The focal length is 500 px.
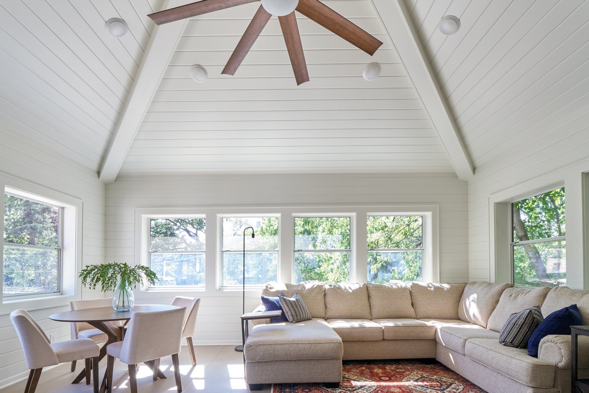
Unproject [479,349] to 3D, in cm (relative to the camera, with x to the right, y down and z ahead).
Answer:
(155, 128, 433)

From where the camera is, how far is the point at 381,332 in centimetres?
557

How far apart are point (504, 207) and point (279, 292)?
9.71 ft

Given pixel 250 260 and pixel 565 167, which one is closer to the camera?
pixel 565 167

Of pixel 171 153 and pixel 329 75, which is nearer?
pixel 329 75

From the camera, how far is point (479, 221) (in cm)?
670

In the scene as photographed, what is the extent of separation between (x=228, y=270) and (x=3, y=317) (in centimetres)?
309

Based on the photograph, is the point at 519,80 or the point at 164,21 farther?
the point at 519,80

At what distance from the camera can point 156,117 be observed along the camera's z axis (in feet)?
19.5

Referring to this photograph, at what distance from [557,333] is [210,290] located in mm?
4384

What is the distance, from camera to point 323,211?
23.2 ft

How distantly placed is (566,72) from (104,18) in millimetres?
3908

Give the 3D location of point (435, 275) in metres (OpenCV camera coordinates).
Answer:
(1.92, 1.07, 6.95)

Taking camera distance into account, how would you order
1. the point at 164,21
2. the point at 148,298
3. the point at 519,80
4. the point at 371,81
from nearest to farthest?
1. the point at 164,21
2. the point at 519,80
3. the point at 371,81
4. the point at 148,298

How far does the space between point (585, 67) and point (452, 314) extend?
3379mm

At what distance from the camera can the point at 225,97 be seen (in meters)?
5.66

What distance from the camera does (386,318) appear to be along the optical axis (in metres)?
6.14

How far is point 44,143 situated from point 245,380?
323 centimetres

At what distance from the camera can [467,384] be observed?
4.70 meters

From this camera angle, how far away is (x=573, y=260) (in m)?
4.64

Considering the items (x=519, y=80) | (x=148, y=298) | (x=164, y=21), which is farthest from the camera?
(x=148, y=298)

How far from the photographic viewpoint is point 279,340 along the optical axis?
4552 mm

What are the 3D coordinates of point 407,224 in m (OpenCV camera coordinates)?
(1.59, 0.40, 7.20)
